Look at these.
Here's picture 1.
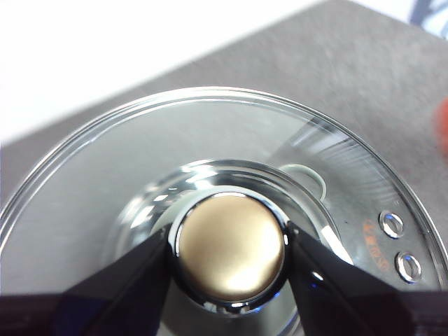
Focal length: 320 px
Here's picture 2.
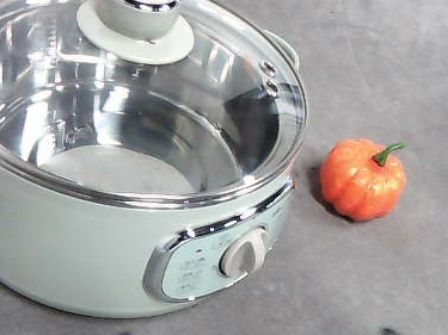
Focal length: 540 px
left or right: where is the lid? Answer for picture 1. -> left
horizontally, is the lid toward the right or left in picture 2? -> left
